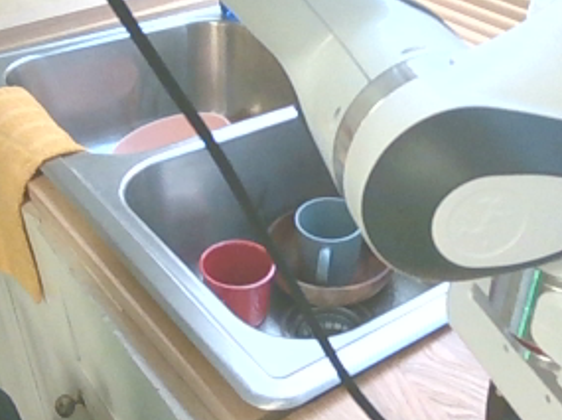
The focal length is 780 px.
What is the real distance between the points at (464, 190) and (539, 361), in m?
0.17
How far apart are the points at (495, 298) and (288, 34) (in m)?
0.18
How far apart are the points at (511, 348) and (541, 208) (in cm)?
16.5
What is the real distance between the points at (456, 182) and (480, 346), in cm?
21.9
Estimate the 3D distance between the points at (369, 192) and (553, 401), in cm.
18.6
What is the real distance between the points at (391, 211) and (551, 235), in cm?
6.9
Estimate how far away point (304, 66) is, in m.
0.40
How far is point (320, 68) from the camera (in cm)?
39.8
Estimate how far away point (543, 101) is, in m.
0.32
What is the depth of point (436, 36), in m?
0.37
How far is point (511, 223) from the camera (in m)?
0.32
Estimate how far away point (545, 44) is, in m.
0.32
